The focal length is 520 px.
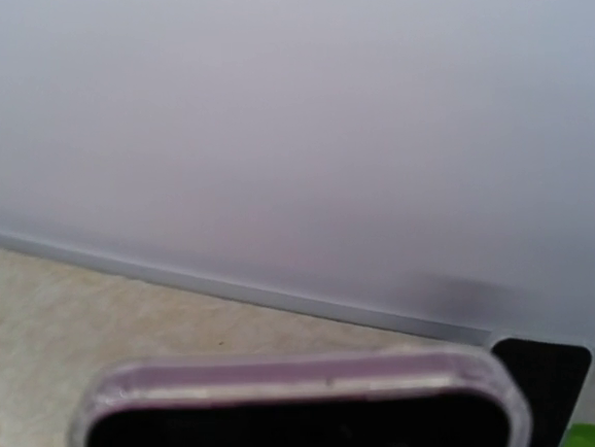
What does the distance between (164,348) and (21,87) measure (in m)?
0.290

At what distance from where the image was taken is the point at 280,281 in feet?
1.835

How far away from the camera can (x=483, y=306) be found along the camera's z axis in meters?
0.525

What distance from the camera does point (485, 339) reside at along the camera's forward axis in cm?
53.3

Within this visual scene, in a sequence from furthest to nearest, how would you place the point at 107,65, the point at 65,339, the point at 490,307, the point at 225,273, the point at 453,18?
the point at 225,273 → the point at 490,307 → the point at 65,339 → the point at 107,65 → the point at 453,18

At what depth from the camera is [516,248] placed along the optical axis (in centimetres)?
47.2

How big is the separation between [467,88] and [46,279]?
0.463 m

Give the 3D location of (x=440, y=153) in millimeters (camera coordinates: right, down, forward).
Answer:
(119, -58, 428)

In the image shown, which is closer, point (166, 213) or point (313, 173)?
point (313, 173)

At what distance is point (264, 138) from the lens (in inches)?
17.81

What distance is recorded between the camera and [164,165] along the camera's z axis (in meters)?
0.492

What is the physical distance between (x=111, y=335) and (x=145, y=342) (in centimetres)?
3.6

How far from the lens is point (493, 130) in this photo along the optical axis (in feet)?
1.324

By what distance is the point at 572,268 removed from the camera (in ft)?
1.548

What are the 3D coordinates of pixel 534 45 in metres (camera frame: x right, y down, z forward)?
(0.174, -0.130, 0.354)

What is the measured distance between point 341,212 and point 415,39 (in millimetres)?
176

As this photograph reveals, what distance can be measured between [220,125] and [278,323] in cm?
20.5

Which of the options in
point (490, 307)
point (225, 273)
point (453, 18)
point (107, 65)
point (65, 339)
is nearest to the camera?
point (453, 18)

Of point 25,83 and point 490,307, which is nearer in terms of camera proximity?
point 25,83

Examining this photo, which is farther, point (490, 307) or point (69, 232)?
point (69, 232)

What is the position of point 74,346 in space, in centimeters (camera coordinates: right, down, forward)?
(-21.6, 11.9, 47.9)

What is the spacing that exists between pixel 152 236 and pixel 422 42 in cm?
34.3

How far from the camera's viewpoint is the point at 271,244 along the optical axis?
0.529 m
